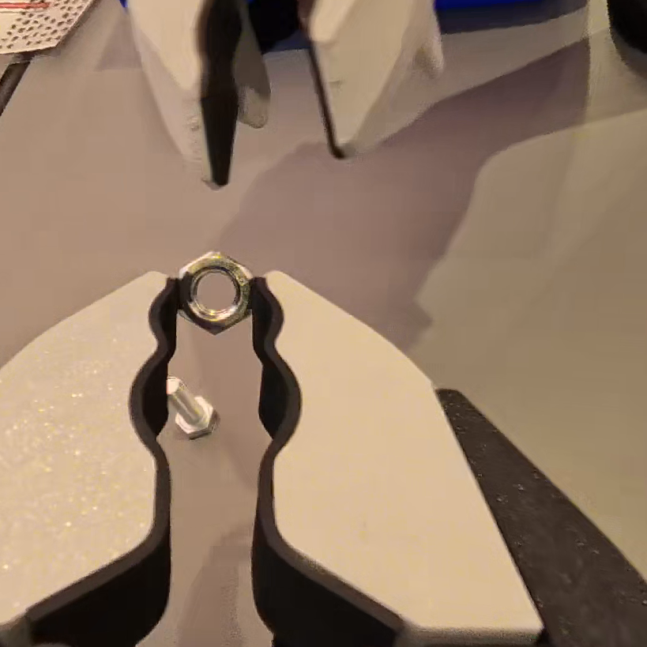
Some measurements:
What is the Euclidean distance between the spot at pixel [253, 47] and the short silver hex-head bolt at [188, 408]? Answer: 14.9 cm
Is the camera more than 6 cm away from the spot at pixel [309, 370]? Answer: yes
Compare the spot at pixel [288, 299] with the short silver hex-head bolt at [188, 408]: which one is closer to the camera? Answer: the spot at pixel [288, 299]
